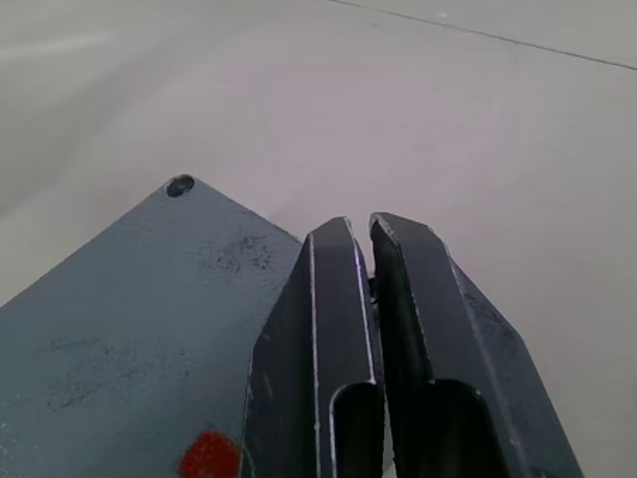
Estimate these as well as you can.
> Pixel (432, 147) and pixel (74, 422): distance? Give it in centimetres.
15.5 centimeters.
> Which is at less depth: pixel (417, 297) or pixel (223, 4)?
Pixel (417, 297).
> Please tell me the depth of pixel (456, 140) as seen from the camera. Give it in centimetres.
20.9 centimeters.
